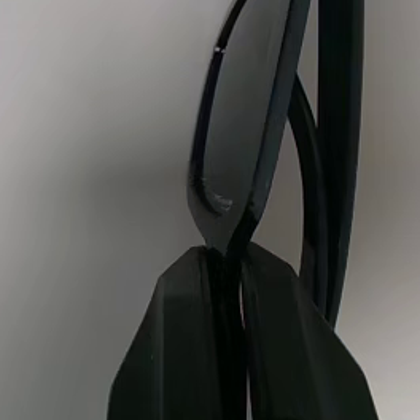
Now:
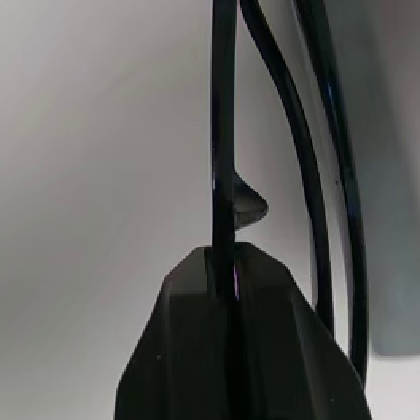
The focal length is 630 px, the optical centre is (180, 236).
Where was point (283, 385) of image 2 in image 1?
on the gripper
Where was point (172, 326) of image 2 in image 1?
on the gripper
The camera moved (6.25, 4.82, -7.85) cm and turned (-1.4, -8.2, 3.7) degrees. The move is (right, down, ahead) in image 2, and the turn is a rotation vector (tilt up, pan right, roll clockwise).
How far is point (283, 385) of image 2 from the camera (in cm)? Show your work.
Same point in image 1: it moves with the camera, so can't triangulate
Depth ≈ 8.8 cm
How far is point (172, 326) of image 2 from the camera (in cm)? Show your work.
Same point in image 1: it moves with the camera, so can't triangulate
Depth ≈ 10.1 cm
